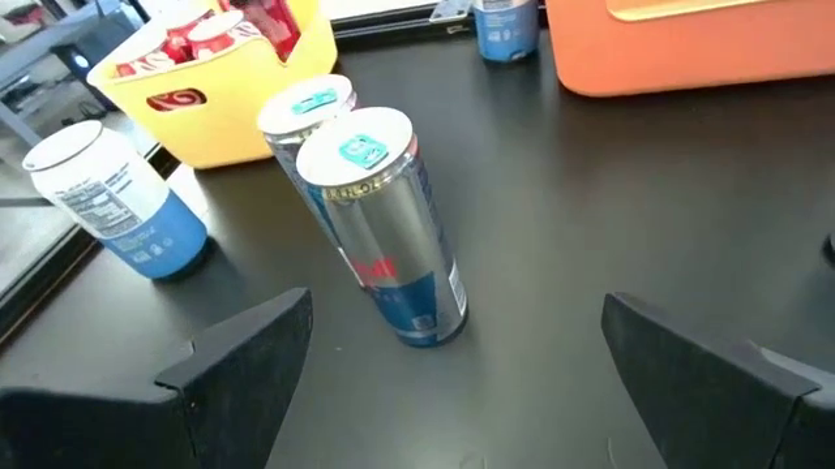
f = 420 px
- Suppose the orange bin at [690, 47] moved straight down the image without any sideways drift. Would it end up in the right half of the frame?
- yes
- Bucketing x into two bins where bin 0 is the right half, which does the part of the orange bin at [690, 47] fall in, column 1 or column 0?
- column 0
